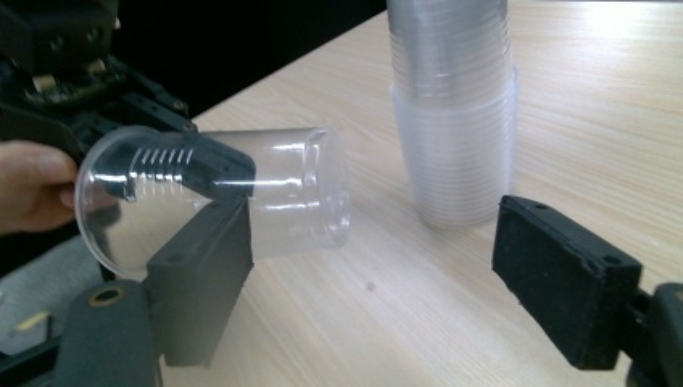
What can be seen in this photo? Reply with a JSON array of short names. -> ["clear plastic cup", "stack of plastic cups", "black gripper jaws", "hand", "black mechanical device", "light wood-grain table"]
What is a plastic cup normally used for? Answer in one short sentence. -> It is normally used for holding drinks.
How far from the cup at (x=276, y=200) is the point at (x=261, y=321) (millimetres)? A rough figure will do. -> 128 millimeters
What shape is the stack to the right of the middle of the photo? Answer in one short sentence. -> It is a tall column that is roughly cylindrical.
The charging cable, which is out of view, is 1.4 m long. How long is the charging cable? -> 1.4 m
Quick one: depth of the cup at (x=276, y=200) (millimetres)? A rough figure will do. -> 135 millimeters
